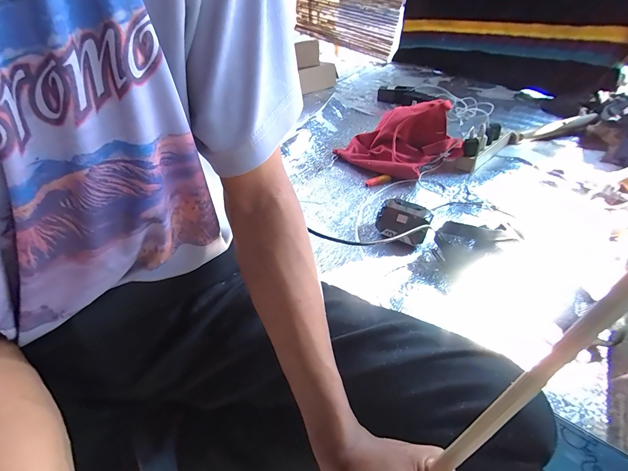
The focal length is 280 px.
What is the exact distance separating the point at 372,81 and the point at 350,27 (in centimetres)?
54.2

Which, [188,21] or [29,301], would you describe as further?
[29,301]

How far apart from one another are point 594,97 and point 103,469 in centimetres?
160.1

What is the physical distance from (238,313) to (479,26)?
1671 millimetres

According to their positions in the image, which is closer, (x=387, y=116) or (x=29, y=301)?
(x=29, y=301)

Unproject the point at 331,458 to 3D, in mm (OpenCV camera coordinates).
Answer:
(13, 170, 214)

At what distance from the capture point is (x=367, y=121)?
3.462 feet

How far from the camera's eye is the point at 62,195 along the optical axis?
0.183m

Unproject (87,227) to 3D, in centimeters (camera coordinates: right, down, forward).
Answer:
(-15.8, -0.6, 19.5)

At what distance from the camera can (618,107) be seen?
94.4 centimetres

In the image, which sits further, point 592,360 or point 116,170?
point 592,360

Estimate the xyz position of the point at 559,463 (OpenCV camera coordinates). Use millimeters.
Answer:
(280, 260, 320)

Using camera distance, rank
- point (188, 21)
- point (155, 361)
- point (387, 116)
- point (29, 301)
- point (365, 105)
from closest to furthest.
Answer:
point (188, 21) → point (29, 301) → point (155, 361) → point (387, 116) → point (365, 105)

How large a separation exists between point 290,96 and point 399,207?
39.0 cm

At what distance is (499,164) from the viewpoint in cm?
77.9

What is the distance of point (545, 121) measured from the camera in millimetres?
1020

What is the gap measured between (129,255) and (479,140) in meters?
0.833

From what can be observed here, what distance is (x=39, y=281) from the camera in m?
0.206

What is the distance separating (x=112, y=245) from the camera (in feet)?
0.695

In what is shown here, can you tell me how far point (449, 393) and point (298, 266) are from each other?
0.171m

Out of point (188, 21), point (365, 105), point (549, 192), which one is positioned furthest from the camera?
point (365, 105)

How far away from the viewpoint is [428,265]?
21.62 inches

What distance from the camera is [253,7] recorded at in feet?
0.591
